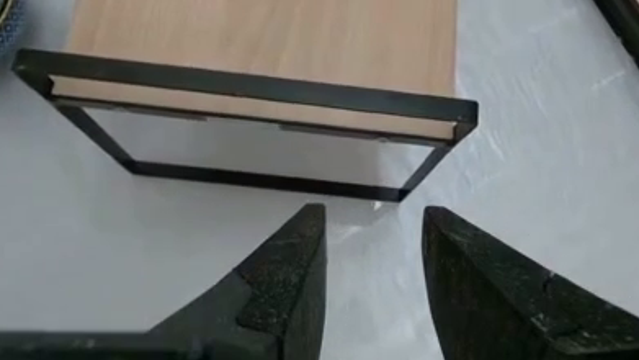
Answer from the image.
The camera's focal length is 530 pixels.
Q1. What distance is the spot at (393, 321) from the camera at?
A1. 16 in

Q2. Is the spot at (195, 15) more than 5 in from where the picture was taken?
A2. yes

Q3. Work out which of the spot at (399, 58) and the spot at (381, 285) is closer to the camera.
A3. the spot at (399, 58)

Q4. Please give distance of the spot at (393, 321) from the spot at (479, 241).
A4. 13 in

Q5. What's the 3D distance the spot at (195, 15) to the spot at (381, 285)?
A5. 9 in

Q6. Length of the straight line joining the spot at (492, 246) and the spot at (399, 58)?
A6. 8 in

